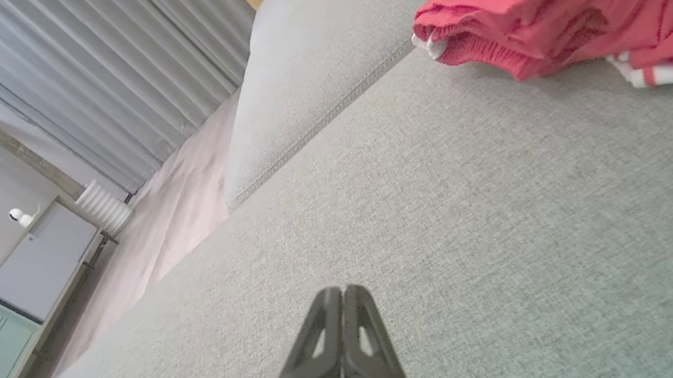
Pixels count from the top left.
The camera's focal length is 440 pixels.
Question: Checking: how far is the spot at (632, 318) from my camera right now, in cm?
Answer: 13.0 centimetres

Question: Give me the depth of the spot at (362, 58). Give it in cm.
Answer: 60.6 centimetres

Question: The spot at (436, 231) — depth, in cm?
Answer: 20.8 centimetres

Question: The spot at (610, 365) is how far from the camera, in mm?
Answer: 125 millimetres

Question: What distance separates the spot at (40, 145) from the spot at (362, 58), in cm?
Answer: 378.7 centimetres

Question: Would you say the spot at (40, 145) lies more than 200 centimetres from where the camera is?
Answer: yep

